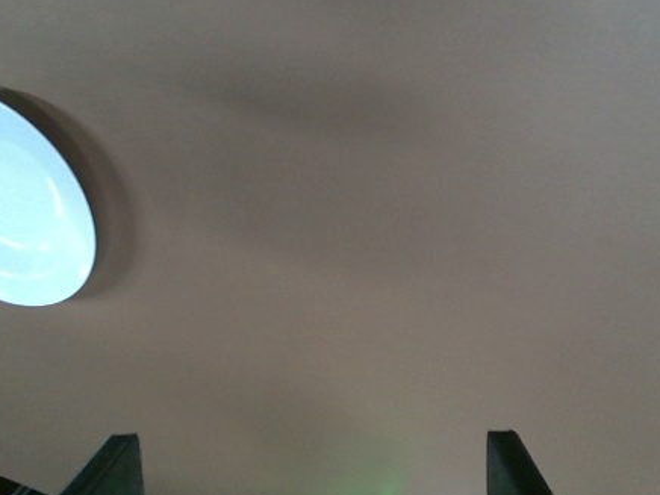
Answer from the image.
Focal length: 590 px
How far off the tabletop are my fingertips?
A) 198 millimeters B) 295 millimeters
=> B
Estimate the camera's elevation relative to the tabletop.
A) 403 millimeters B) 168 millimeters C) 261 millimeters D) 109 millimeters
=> A
